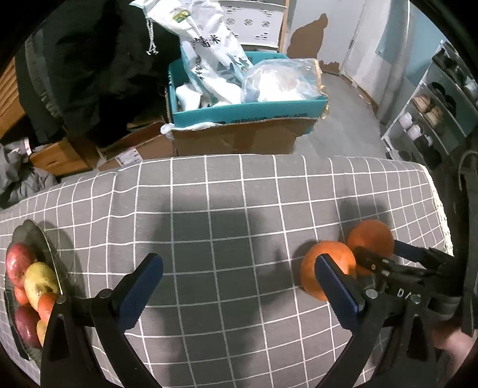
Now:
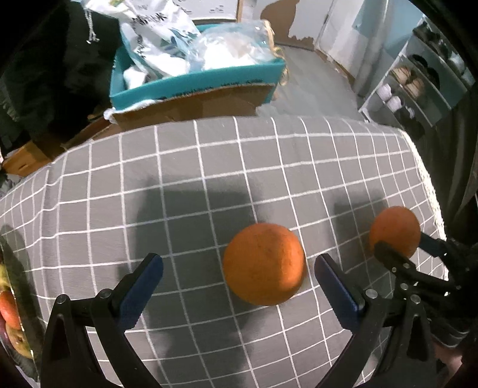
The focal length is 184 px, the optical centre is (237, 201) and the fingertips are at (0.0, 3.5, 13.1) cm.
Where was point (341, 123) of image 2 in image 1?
[376, 162]
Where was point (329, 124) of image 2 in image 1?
[368, 163]
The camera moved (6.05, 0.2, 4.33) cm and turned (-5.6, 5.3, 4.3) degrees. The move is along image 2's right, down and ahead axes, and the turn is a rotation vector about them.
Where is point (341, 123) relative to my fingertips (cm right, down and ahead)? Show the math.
Match in image 1: (376, 162)
Lens distortion: too large to triangulate
Depth by eye ≈ 20.2 cm
Right of the camera ≈ 13.9 cm
Down from the camera ≈ -10.4 cm
From the fingertips = (right, down, depth) - fingertips = (13.9, -10.4, 20.2) - (0.0, 3.5, 13.1) = (13.9, -13.9, 7.1) cm
Would the fingertips close on that exact spot? no
